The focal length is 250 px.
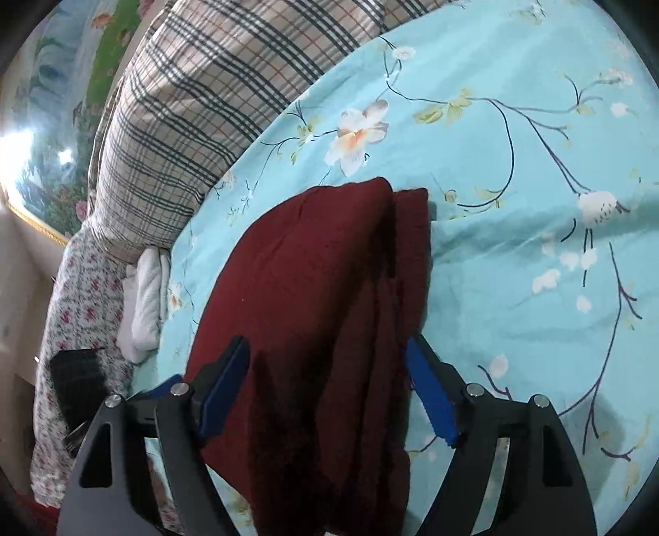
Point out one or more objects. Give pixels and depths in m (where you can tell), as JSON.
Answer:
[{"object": "white folded cloth", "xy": [144, 301], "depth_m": 0.598}, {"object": "sweater", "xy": [313, 309]}, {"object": "plaid quilt", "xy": [214, 91], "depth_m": 0.336}]

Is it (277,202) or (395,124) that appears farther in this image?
(277,202)

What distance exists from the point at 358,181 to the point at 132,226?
0.695 m

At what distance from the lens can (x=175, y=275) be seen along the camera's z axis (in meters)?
0.595

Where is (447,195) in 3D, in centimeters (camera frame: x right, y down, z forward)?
(8.3, -5.2, 15.6)

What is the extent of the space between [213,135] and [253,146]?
3.66 inches

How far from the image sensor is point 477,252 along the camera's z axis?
0.123m

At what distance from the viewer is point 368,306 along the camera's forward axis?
13.3cm

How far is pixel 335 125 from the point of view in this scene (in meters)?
0.302

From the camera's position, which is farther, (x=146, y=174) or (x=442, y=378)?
(x=146, y=174)

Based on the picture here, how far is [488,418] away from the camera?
0.184 feet

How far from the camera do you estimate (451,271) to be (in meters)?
0.132

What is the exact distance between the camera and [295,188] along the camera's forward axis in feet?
1.102

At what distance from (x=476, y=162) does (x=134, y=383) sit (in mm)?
1013

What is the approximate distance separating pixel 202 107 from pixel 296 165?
0.236 m

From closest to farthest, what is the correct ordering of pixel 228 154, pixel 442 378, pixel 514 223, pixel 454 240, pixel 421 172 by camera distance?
pixel 442 378 → pixel 514 223 → pixel 454 240 → pixel 421 172 → pixel 228 154

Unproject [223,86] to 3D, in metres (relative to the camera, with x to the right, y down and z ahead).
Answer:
(-0.185, -0.327, 0.332)

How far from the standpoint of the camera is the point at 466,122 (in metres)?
0.159
